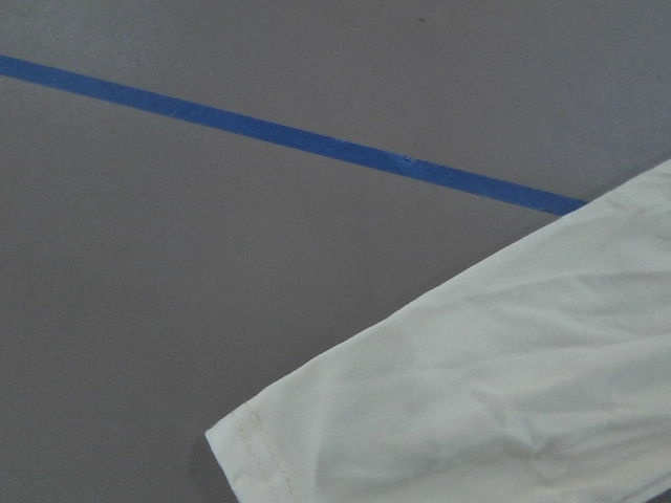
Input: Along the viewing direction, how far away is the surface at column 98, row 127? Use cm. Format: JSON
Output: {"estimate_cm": 21.5}
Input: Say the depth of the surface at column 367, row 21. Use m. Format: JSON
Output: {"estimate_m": 0.238}
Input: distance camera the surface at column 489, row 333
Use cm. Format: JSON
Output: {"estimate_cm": 19.5}
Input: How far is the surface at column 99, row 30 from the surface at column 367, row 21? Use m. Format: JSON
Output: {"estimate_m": 0.127}
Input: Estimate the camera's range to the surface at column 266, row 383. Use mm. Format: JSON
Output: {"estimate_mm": 191}
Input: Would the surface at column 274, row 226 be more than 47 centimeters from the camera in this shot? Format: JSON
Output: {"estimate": false}
